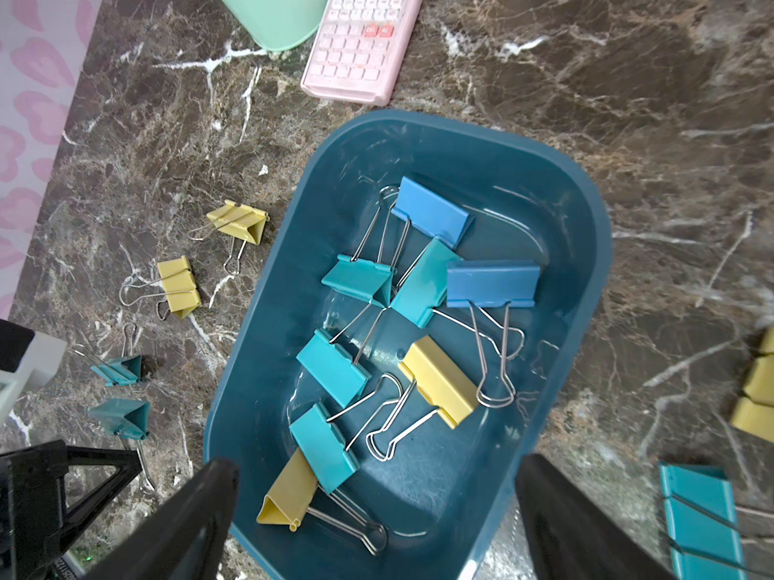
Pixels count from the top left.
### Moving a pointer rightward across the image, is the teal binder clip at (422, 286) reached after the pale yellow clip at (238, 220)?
Yes

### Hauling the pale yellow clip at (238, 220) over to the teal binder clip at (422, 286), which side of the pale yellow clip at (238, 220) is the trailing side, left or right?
Left

